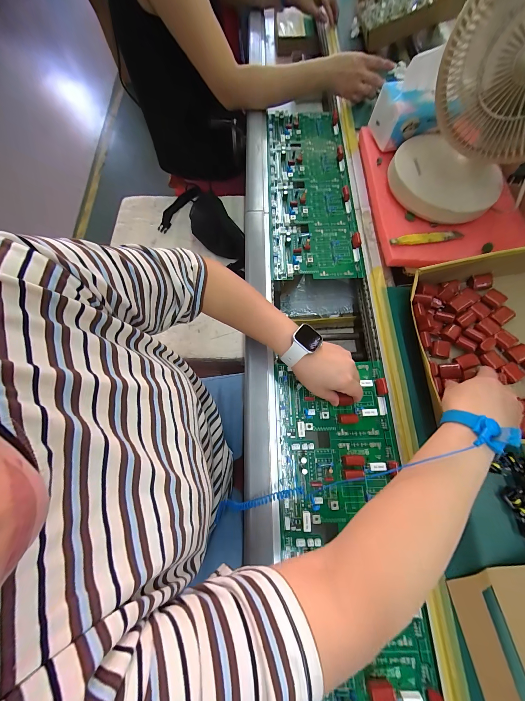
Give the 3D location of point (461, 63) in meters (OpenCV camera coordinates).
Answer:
(0.286, -0.411, 0.360)

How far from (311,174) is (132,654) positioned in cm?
71.9

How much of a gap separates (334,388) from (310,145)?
58.0cm

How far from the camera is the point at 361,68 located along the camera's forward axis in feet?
1.835

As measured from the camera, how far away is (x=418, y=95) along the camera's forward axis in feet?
1.480

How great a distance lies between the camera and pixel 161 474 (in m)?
0.229

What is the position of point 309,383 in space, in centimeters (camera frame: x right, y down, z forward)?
(6.4, 4.6, 34.4)

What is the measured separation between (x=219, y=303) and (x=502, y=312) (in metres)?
0.430

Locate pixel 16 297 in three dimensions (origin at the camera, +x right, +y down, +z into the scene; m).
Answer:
(-0.183, -0.040, 0.187)

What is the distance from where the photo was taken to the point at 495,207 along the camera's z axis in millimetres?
448

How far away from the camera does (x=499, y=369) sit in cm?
36.4

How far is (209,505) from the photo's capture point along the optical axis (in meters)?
0.276

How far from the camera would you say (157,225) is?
79.1 cm

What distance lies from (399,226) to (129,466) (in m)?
0.541

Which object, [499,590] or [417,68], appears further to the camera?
[417,68]

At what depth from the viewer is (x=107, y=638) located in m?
0.150

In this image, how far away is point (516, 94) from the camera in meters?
0.317

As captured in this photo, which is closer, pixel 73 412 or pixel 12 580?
pixel 12 580

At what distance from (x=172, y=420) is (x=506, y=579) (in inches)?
17.81

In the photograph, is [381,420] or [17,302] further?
[381,420]

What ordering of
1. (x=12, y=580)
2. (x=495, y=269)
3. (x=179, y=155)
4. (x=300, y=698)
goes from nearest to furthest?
(x=12, y=580)
(x=300, y=698)
(x=495, y=269)
(x=179, y=155)

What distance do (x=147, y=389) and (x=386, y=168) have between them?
598mm

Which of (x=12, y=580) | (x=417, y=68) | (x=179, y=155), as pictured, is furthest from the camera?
(x=179, y=155)
